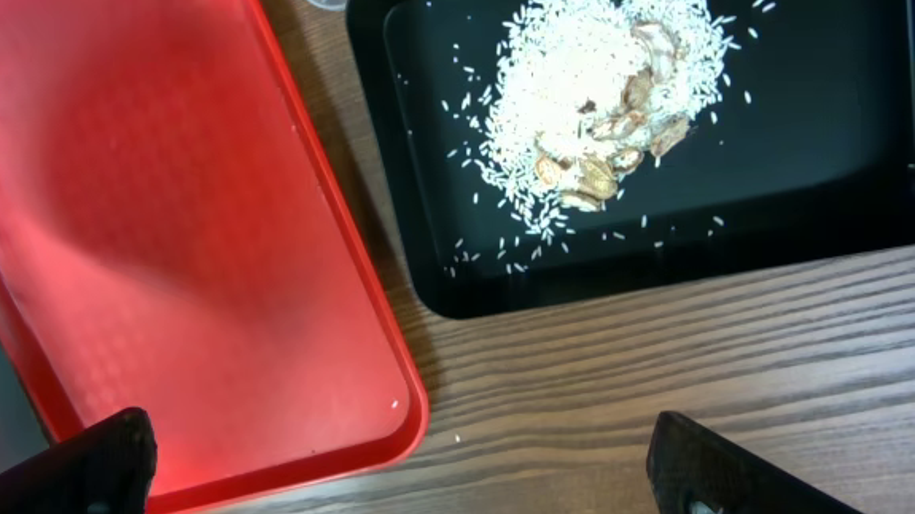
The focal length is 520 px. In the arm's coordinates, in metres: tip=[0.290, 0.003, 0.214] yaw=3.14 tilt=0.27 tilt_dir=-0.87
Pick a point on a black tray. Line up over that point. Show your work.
Black tray: pixel (796, 169)
Spot straight below the gripper: (469, 224)
Gap right in the image ≈ 0.167 m
Gap up in the image ≈ 0.037 m
Image right, in the arm's axes = (cos(yaw), sin(yaw)) = (cos(3.14), sin(3.14)) = (-1.000, 0.002)
Image up, in the arm's axes = (-sin(yaw), cos(yaw)) = (-0.002, -1.000)
Move = gap right × image right + gap up × image up = 0.167 × (-1.000, 0.002) + 0.037 × (-0.002, -1.000) = (-0.167, -0.037) m
Goal = tip + move = (0.290, 0.003) + (-0.167, -0.037) = (0.123, -0.034) m
Length of the move = √((-0.167)² + (-0.037)²) = 0.171 m
Already lined up (within 0.02 m)? 0.171 ≥ 0.02, so no
